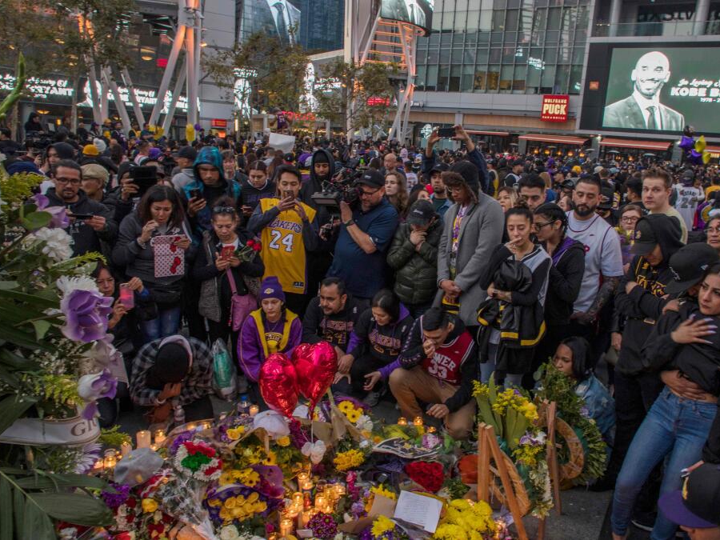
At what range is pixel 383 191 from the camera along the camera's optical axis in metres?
5.37

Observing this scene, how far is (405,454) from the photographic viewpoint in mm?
2882

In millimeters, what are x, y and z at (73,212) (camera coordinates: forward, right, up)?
(4851, -2479, 501)

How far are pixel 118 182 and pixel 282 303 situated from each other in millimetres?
4110

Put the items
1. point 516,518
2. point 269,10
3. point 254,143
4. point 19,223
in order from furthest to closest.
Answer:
point 269,10 → point 254,143 → point 516,518 → point 19,223

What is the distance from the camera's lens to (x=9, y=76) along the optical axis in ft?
82.7

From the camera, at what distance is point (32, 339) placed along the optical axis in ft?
4.79

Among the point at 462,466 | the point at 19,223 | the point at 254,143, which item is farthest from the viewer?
the point at 254,143

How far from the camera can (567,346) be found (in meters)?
3.68

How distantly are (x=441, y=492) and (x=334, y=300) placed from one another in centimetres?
235

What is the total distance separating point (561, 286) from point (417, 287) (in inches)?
54.8

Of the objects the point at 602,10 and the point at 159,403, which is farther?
the point at 602,10

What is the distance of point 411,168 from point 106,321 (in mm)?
12625

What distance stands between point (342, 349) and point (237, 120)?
24870 mm

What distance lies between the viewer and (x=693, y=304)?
276cm

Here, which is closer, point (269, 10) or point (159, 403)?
point (159, 403)

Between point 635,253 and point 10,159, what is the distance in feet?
24.4

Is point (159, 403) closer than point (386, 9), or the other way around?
point (159, 403)

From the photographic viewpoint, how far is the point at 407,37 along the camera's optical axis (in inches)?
1215

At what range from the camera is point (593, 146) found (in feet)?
118

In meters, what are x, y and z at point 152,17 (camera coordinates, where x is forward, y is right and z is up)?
(29.68, -11.10, 13.62)

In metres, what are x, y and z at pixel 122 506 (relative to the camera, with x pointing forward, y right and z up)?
(2.32, -0.99, -0.99)

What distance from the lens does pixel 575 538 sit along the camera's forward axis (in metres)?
3.16
